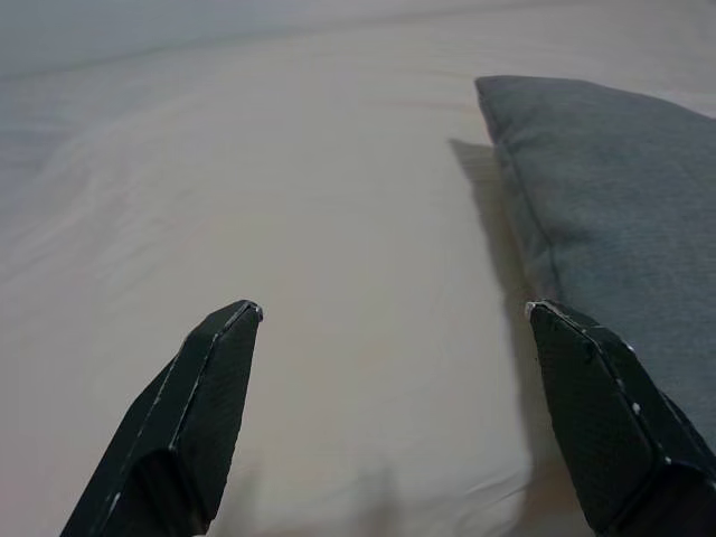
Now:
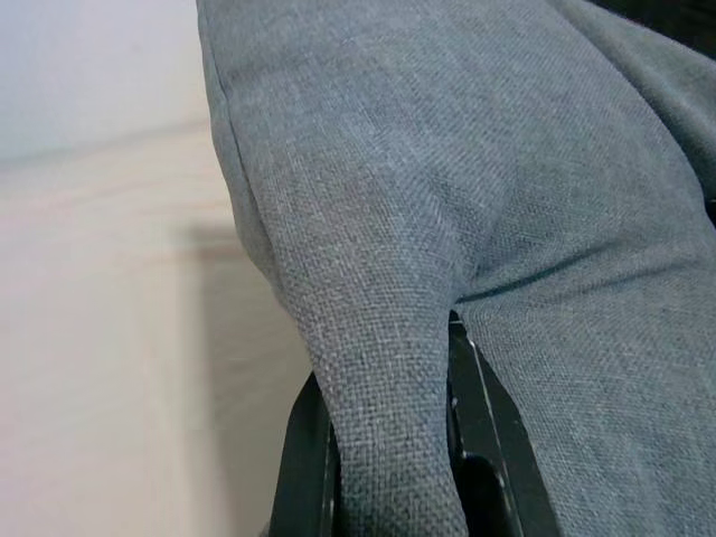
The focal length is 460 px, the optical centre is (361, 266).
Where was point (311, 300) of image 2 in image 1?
moved
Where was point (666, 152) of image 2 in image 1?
out of view
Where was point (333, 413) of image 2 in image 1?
moved
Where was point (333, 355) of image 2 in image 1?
moved
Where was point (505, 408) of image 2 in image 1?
on the gripper
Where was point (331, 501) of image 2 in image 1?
on the gripper
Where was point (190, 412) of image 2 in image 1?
[392, 205]
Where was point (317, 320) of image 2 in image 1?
moved
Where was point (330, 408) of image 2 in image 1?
moved
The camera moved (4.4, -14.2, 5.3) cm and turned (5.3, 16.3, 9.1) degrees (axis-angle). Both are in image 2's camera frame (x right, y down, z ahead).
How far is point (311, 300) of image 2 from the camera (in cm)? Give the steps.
In image 1: it moved, so can't triangulate
Depth by eye ~ 7.4 cm
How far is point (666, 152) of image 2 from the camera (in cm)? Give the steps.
In image 1: out of view, so can't triangulate
Depth by eye ~ 14.5 cm
